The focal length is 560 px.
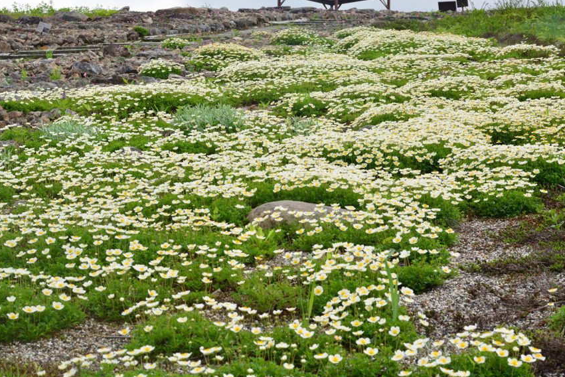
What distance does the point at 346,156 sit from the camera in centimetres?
1193

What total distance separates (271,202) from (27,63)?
1693cm

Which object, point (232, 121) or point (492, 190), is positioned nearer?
point (492, 190)

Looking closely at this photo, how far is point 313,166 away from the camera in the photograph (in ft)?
36.7

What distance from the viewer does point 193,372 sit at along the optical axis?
4.82 m

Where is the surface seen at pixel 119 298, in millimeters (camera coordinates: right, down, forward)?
(-1938, 1305, 6707)

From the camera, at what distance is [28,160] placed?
11.8 m

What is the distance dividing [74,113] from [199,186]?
7251 millimetres

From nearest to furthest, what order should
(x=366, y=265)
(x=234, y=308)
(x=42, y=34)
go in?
(x=234, y=308), (x=366, y=265), (x=42, y=34)

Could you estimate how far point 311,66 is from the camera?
22.7m

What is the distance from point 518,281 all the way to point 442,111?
333 inches

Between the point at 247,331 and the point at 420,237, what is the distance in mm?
3271

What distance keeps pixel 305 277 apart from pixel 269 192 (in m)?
3.00

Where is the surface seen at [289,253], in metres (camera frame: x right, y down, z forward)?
(0.09, 0.85, 7.33)

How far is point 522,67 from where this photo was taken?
1975 centimetres

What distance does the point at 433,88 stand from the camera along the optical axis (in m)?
17.7

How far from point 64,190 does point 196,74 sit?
42.6 ft

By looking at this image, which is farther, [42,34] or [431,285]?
[42,34]

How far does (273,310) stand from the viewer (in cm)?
613

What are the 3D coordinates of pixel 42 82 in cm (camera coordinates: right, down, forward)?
(-817, -361, 1940)

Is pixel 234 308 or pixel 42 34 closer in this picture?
pixel 234 308

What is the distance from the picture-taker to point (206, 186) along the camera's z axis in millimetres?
10226

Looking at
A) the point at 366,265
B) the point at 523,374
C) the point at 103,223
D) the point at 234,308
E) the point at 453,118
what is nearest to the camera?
the point at 523,374
